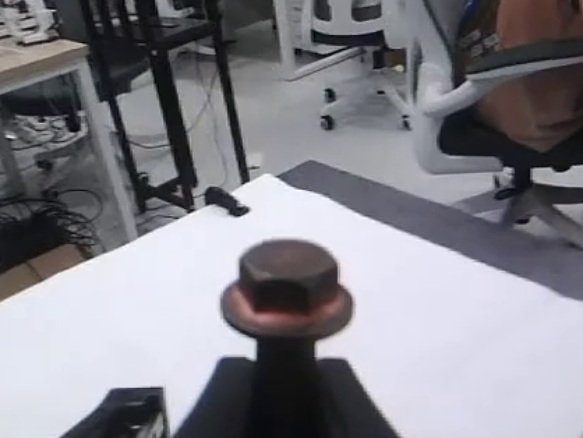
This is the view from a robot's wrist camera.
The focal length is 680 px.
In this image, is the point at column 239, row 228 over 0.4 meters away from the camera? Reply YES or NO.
YES

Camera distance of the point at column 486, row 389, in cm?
50.2 centimeters

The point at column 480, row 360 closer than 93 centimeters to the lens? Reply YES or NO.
YES

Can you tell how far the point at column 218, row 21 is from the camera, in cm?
222.3 centimeters

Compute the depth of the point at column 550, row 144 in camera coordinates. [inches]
63.2 inches

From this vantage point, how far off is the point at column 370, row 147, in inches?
109.5 inches

